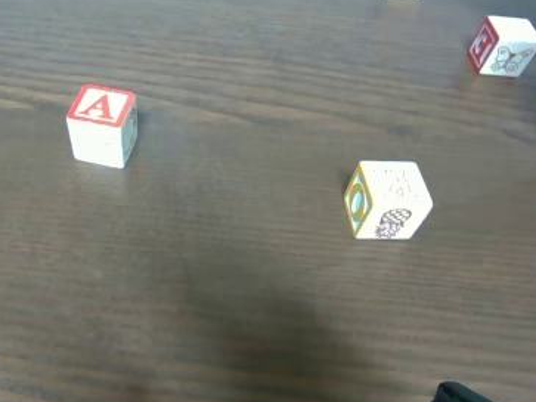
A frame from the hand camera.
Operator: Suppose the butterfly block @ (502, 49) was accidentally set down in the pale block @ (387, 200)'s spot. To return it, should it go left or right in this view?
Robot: Right
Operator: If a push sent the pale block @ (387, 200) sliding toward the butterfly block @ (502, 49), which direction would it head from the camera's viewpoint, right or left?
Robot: Right
